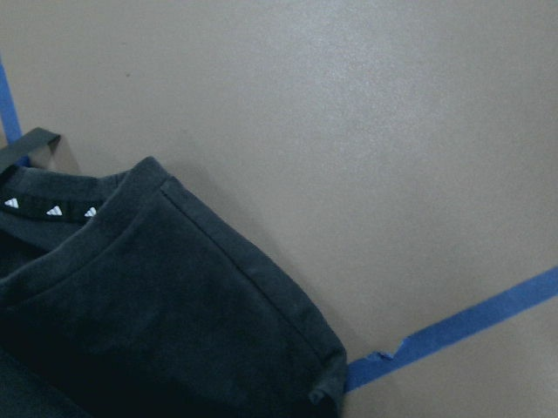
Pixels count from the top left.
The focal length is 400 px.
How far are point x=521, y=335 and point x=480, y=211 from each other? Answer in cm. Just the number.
5.2
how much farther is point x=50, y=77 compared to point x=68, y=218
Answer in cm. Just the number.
3.7
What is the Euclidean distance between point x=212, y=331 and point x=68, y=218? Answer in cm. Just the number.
9.1
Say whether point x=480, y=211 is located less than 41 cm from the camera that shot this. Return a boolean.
True
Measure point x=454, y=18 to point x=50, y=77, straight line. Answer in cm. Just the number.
22.2
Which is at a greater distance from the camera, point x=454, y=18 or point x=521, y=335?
point x=454, y=18
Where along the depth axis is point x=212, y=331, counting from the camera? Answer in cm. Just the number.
17.5
